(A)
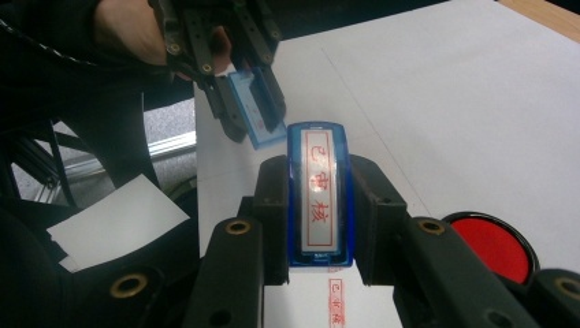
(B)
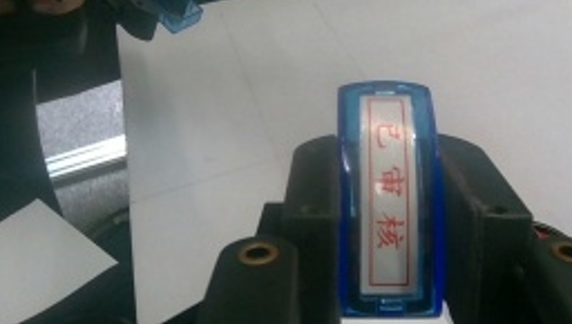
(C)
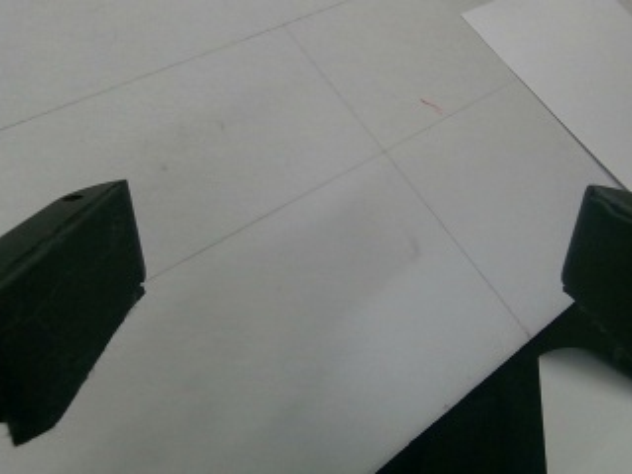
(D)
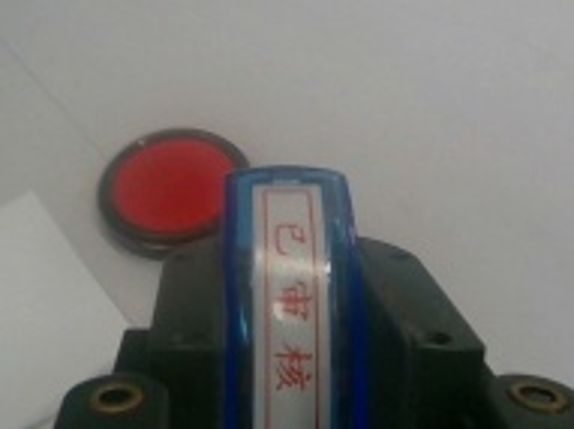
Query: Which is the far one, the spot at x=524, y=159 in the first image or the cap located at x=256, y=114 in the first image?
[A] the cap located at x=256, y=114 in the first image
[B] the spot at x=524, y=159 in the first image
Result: [B]
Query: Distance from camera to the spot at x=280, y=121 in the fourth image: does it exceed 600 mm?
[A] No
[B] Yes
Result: [A]
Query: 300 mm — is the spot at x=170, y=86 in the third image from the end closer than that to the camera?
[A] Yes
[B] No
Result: [B]
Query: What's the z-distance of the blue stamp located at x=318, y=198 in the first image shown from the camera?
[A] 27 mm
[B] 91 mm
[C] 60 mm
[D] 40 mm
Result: [B]
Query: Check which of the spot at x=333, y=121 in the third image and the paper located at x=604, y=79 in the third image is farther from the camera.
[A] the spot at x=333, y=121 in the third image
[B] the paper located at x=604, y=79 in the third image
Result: [B]
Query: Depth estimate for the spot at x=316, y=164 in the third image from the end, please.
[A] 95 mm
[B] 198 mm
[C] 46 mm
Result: [A]
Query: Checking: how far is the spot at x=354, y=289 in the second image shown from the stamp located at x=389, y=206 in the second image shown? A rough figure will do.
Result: 17 mm
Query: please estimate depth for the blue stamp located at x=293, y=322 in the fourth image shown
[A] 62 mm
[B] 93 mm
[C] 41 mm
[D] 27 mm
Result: [B]
